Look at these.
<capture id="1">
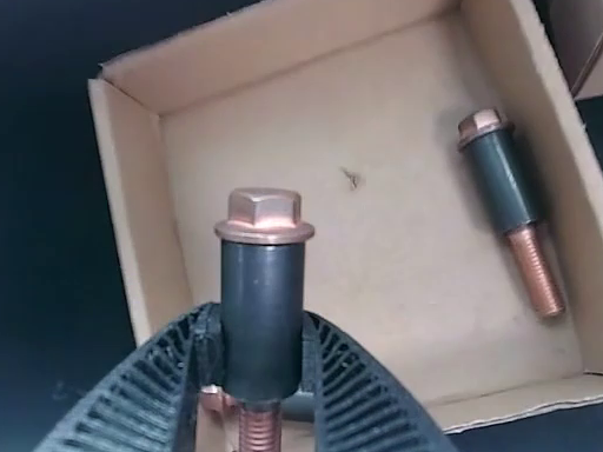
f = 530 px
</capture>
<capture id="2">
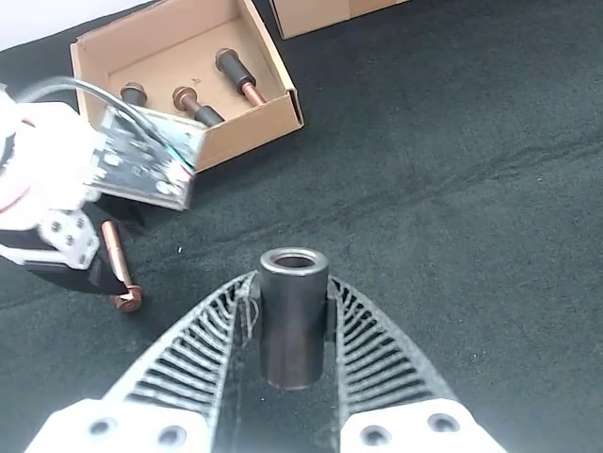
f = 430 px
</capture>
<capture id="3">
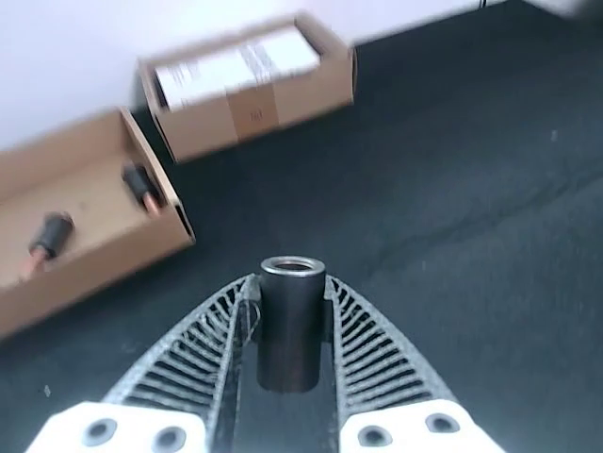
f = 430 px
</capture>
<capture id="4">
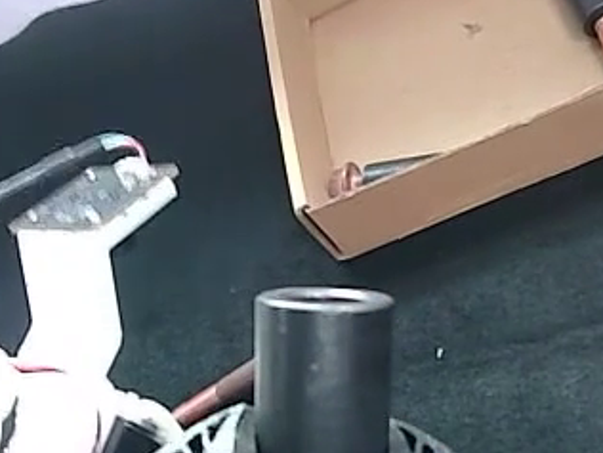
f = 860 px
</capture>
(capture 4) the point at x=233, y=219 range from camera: 423mm.
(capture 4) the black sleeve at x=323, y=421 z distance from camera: 119mm.
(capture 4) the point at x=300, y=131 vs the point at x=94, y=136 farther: The point at x=94, y=136.
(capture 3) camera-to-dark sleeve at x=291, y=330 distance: 124mm.
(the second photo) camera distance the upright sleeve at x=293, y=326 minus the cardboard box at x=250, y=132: -195mm.
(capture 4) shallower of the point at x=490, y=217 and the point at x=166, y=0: The point at x=490, y=217.
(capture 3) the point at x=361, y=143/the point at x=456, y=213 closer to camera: The point at x=456, y=213.
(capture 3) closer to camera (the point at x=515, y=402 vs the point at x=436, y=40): The point at x=515, y=402.
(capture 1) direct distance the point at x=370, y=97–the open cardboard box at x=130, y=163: 97mm.
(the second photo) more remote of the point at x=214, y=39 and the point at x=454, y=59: The point at x=214, y=39.
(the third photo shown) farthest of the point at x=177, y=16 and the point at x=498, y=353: The point at x=177, y=16.
